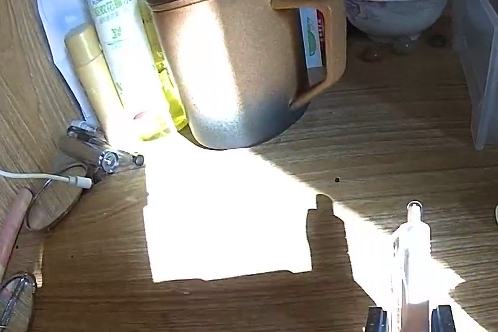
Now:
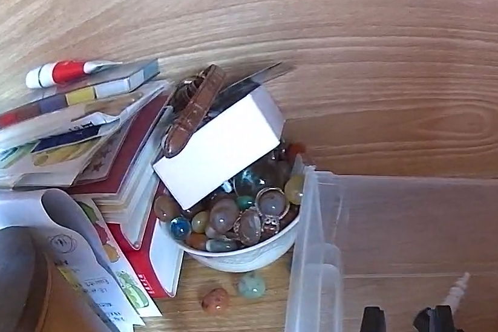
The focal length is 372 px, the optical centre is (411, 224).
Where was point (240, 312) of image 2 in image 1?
[392, 61]
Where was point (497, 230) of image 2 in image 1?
out of view
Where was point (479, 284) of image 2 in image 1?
out of view
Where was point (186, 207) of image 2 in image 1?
out of view
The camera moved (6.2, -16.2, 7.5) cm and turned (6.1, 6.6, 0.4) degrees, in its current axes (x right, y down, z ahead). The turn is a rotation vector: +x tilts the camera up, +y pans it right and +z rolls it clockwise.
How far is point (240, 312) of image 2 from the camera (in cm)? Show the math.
Same point in image 1: (392, 61)
Lens distortion: too large to triangulate
Depth: about 22.1 cm
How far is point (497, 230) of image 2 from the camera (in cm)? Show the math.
Same point in image 1: out of view, so can't triangulate
Depth: about 25.2 cm
